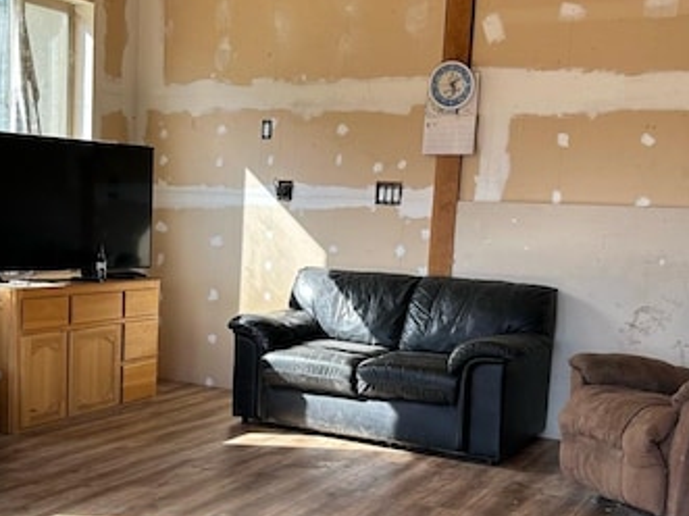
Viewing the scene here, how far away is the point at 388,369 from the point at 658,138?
6.14ft

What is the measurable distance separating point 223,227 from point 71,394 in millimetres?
1660

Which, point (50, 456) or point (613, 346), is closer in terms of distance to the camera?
point (50, 456)

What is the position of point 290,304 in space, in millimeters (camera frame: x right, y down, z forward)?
(-342, 296, 5972)

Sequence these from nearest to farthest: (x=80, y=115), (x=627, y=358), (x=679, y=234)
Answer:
(x=627, y=358) → (x=679, y=234) → (x=80, y=115)

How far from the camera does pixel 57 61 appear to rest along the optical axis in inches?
237

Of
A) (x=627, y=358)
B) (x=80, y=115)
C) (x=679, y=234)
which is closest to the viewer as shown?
(x=627, y=358)

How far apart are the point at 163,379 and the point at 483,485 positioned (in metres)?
2.83

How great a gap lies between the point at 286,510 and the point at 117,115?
351cm

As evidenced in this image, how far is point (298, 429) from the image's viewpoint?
5.21 metres

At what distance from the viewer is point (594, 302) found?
5.37 metres

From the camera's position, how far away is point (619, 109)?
5327 mm

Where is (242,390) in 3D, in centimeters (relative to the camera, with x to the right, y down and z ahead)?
(-57, 74, 528)

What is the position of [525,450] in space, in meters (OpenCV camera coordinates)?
(0.95, 1.02, 5.11)

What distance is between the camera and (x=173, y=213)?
21.2 feet

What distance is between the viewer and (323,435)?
5127 millimetres

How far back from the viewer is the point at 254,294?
623 cm

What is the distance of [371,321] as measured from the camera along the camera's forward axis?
18.0ft

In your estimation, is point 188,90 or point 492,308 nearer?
point 492,308

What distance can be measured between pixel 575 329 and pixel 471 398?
38.7 inches

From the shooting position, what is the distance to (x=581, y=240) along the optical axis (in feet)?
17.7

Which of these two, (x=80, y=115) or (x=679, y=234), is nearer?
(x=679, y=234)

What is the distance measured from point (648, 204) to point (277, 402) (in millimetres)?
2214
